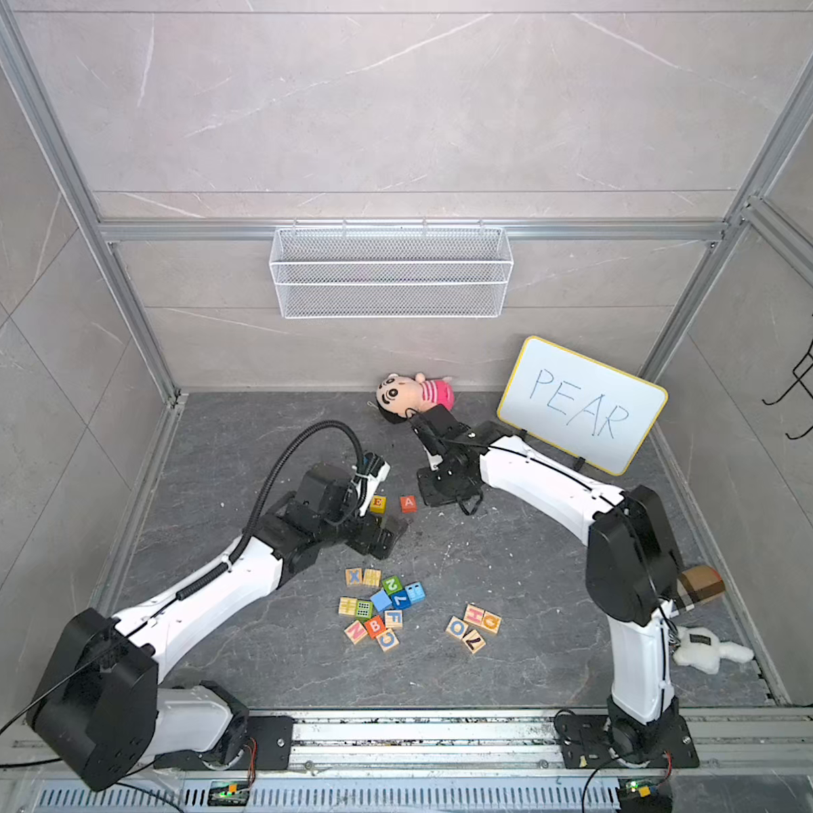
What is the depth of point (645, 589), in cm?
52.9
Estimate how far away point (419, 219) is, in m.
0.93
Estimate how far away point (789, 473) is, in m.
0.85
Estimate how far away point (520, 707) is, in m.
0.79
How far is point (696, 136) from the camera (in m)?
0.83
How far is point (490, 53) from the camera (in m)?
0.73
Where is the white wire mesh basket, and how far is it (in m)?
(312, 281), 0.955 m
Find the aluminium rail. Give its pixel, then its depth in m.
(730, 740), 0.768 m
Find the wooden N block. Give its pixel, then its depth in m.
(357, 631), 0.849 m
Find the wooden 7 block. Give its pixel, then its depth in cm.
(473, 641), 83.7 cm
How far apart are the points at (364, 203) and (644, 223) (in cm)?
53.9
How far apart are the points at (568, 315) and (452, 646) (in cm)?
74.4
